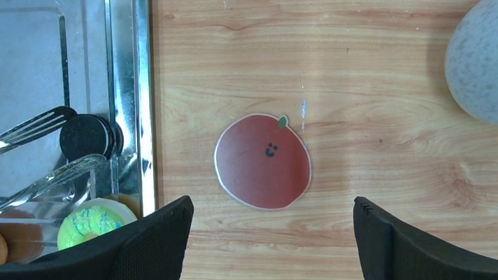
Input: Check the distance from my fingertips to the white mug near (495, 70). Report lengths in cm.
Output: Estimated at 15.4 cm.
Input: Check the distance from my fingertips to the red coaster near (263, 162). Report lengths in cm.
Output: Estimated at 12.0 cm.
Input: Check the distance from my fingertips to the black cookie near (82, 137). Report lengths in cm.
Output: Estimated at 21.8 cm.
